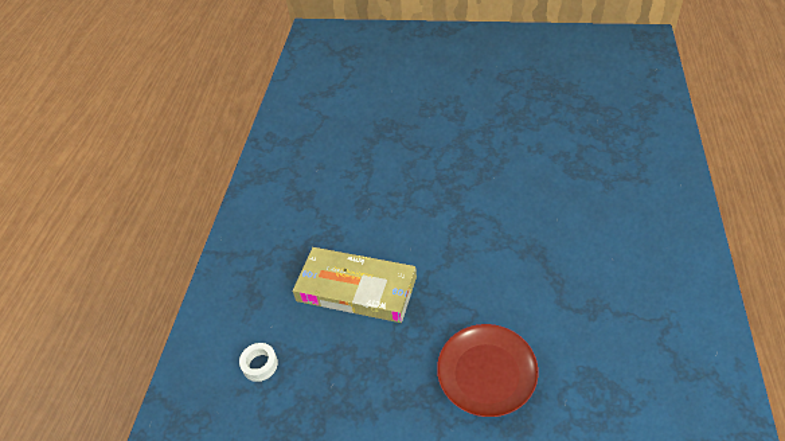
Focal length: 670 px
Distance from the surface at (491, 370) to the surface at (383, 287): 19.9 centimeters
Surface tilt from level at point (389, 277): 0 deg
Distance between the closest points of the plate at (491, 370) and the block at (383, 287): 7.8 centimeters
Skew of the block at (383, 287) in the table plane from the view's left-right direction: 16 deg
